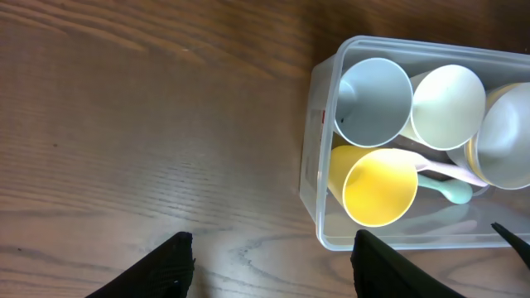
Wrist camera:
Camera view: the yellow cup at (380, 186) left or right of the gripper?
Right.

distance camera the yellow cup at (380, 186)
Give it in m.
Approximately 0.285 metres.

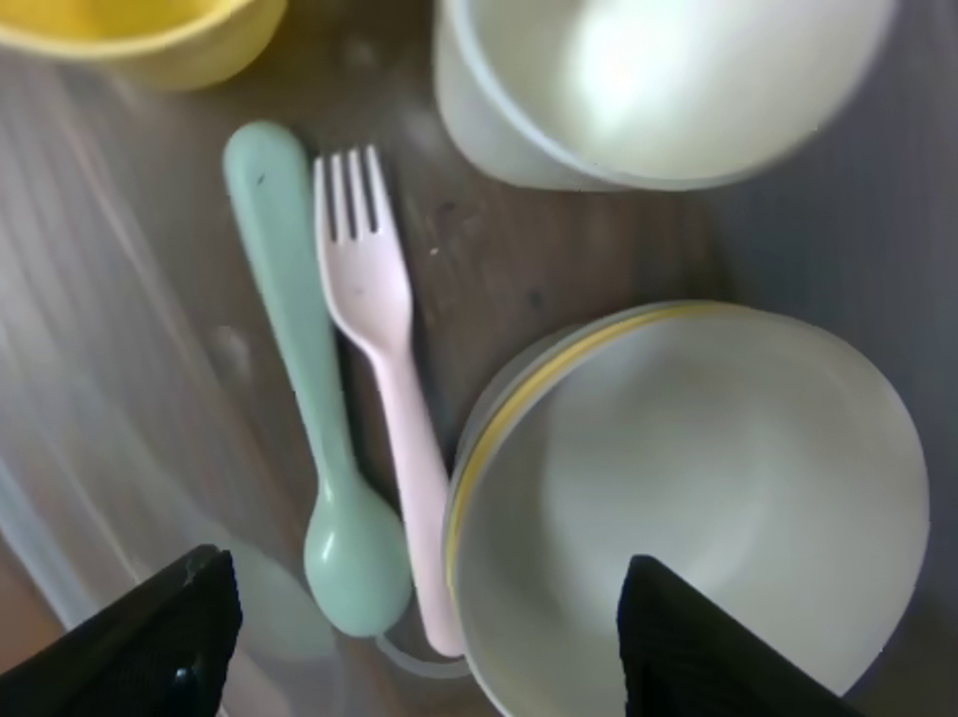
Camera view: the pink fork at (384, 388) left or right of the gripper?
Left.

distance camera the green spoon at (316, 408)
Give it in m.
Approximately 0.198 metres.

